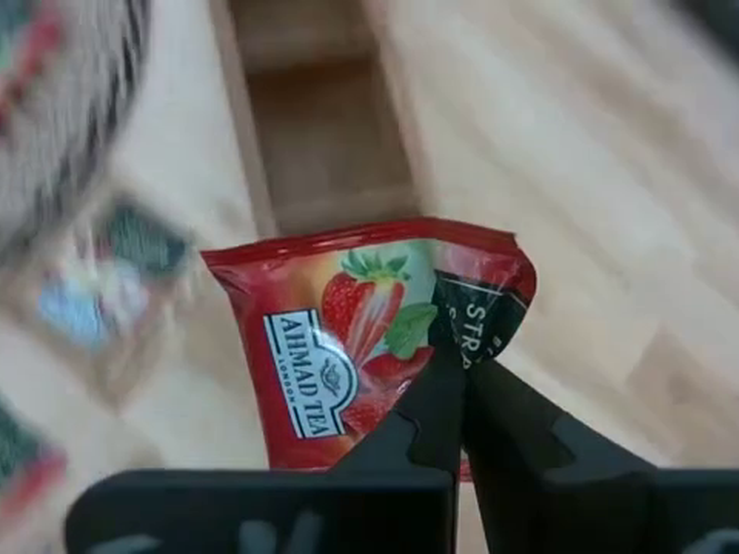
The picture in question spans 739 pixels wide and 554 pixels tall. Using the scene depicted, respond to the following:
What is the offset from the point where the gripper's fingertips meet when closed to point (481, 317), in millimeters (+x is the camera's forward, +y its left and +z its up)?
(-12, -2, 11)

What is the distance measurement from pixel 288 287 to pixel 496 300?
0.04 m

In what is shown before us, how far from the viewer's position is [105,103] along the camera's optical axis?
0.840 feet

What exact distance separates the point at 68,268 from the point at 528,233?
229 millimetres

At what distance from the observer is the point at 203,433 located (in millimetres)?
237

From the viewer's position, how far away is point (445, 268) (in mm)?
98

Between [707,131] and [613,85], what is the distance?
0.228ft

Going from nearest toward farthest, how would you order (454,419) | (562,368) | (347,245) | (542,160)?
(454,419) → (347,245) → (562,368) → (542,160)

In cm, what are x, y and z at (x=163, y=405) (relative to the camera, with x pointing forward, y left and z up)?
(23.8, 9.4, -5.9)

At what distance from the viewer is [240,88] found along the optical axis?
0.27 m

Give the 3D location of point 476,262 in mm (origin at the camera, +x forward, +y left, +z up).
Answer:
(94, -21, 3)

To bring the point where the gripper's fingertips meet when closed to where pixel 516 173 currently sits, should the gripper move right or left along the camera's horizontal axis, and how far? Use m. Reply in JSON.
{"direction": "right", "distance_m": 0.064}

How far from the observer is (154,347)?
24.0 centimetres

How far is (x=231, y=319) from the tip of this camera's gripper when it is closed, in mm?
165

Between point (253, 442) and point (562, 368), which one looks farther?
point (562, 368)

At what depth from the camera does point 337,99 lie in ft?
0.89

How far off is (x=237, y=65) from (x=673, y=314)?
28.0 centimetres

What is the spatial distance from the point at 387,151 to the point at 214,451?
0.553 ft

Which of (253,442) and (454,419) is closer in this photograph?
(454,419)

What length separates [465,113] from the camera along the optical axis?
28.4 centimetres

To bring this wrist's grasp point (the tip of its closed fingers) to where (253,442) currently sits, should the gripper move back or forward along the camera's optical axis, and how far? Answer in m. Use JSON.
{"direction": "forward", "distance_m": 0.131}

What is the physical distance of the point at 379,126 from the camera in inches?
10.50

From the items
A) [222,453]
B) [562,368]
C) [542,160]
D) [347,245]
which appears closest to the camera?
[347,245]

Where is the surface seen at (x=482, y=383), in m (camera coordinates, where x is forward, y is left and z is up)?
(0.085, -0.020, -0.018)

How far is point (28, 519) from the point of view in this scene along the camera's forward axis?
0.22 m

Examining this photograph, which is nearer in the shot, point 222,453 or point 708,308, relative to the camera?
point 222,453

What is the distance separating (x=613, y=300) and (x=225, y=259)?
9.36 inches
